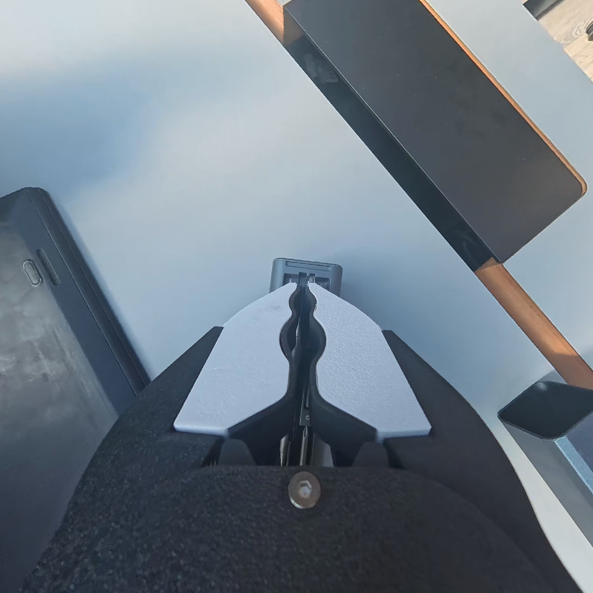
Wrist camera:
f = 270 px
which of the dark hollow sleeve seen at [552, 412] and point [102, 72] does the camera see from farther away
My answer is point [102, 72].
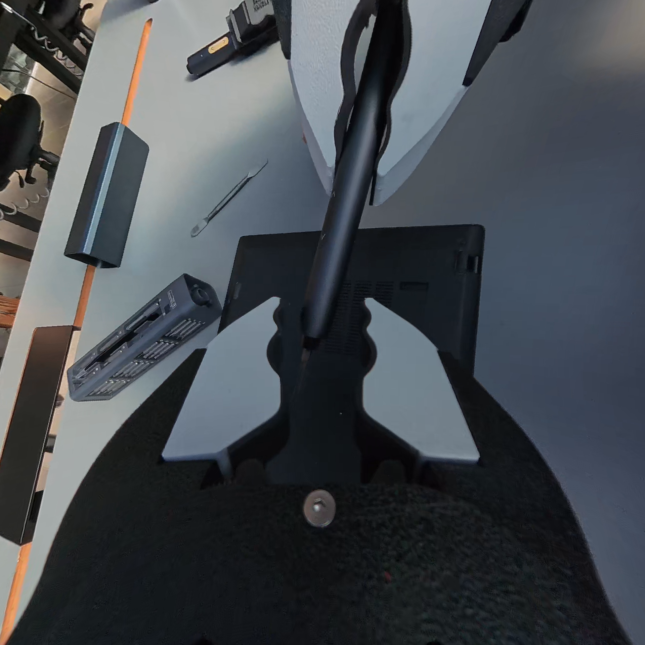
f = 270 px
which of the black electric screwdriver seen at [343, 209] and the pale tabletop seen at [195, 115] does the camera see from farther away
My answer is the pale tabletop.
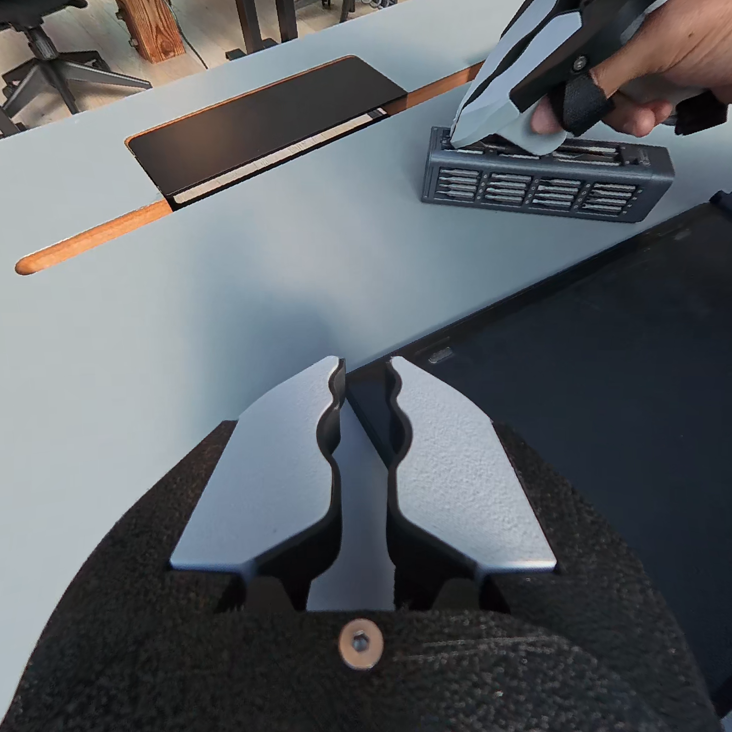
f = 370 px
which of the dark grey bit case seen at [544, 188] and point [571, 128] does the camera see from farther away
My answer is the dark grey bit case seen at [544, 188].
